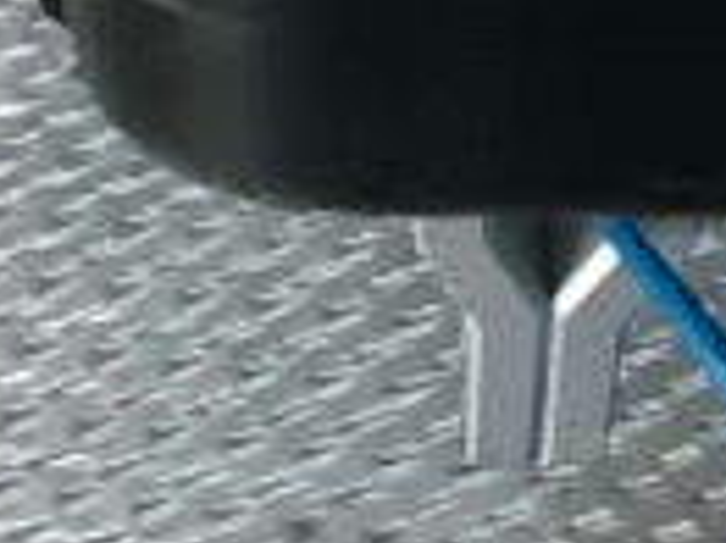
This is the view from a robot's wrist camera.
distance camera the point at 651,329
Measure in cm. 43.2 cm
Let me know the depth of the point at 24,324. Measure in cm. 45.5 cm
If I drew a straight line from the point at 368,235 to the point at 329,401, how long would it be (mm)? 50 mm
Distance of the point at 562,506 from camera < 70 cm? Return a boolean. true
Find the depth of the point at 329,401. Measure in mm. 433 mm
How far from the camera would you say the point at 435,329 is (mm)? 439 mm
